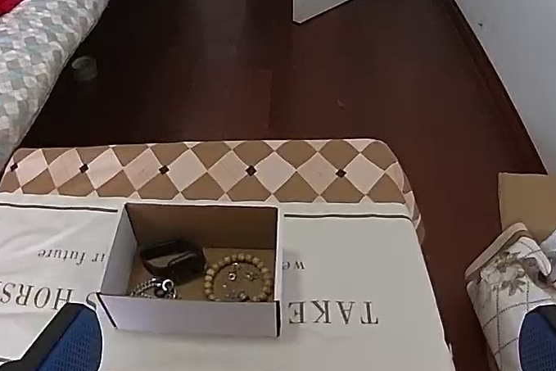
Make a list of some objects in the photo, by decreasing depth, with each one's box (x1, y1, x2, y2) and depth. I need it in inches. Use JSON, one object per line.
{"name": "white cardboard box", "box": [97, 202, 283, 337], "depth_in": 22.3}
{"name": "beaded bracelet", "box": [203, 252, 273, 302], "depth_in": 22.0}
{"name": "silver chain bracelet", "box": [129, 278, 177, 300], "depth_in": 21.1}
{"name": "black bracelet", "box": [139, 239, 206, 284], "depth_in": 20.8}

